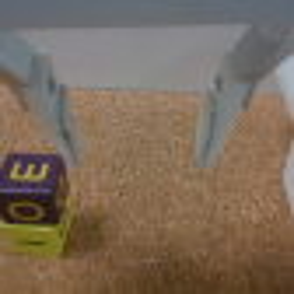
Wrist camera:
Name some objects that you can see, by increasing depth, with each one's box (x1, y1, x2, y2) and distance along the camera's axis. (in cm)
- purple letter block: [0, 154, 70, 224], 22.2 cm
- yellow letter block: [4, 200, 74, 256], 25.3 cm

